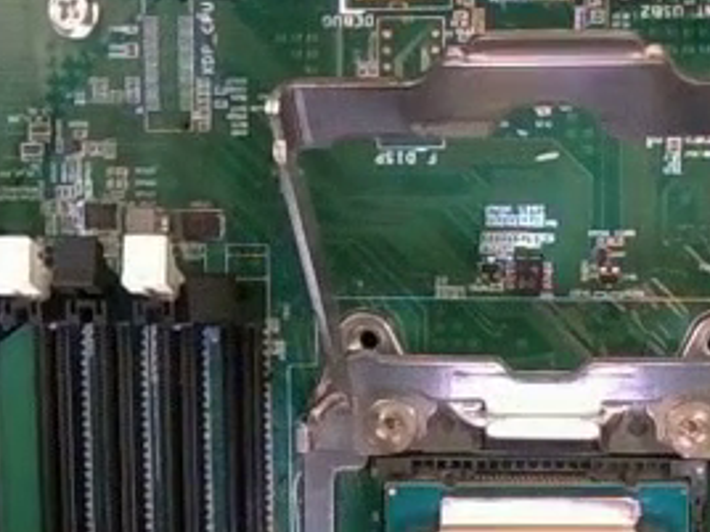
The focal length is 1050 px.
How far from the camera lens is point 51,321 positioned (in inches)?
6.55

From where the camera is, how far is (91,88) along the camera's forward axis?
0.582 feet

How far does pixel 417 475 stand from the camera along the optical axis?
16.2 centimetres

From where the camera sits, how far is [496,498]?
6.04 inches

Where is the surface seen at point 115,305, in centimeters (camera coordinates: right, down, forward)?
(-3.6, 0.6, 16.2)

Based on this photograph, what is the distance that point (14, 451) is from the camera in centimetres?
17.7

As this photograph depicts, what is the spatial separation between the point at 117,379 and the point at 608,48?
0.101 meters

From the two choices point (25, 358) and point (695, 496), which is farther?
point (25, 358)

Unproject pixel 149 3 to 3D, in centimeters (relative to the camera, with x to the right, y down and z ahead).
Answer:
(-3.2, -4.2, 17.6)

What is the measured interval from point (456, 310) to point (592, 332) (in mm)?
22

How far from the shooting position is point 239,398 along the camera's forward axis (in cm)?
17.1

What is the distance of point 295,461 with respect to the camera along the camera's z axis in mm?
170

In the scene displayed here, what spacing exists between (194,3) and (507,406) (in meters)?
0.082

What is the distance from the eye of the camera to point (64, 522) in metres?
0.173

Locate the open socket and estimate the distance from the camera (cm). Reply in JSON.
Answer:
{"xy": [523, 488], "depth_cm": 15.5}
